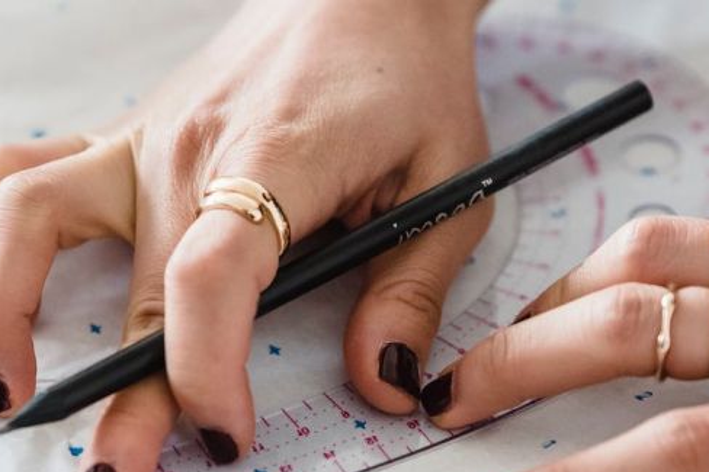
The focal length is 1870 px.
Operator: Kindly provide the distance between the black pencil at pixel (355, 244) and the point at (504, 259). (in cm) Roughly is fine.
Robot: 6
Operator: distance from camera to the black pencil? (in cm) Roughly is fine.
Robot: 42
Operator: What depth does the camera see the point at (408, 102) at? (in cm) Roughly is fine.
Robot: 45
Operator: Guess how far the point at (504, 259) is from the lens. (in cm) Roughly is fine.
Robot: 46
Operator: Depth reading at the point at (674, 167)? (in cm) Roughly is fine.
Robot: 49
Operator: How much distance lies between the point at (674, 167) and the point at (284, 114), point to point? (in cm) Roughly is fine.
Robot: 12
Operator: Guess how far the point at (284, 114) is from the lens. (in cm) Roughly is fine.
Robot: 43
